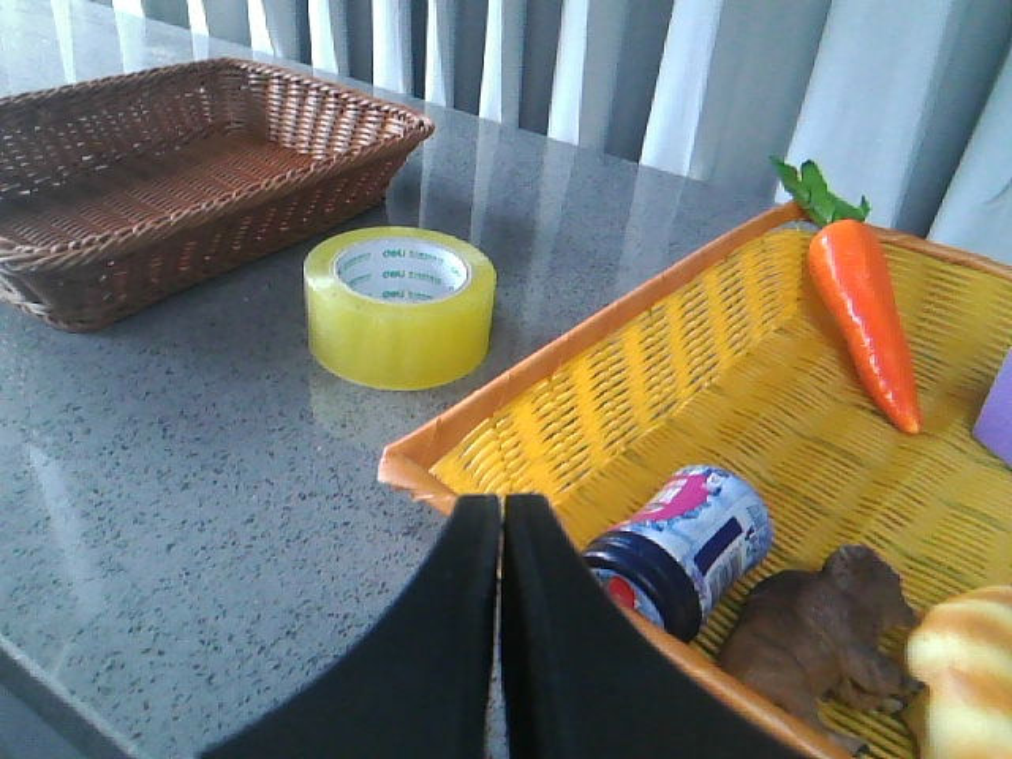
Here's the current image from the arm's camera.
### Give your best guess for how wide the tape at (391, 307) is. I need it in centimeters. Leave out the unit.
10.5

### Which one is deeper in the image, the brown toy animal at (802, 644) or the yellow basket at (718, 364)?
yellow basket

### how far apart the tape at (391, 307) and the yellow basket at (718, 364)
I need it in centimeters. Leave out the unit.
19.4

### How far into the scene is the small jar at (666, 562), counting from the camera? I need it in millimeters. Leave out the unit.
273

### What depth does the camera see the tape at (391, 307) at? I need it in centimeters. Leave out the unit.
42.0

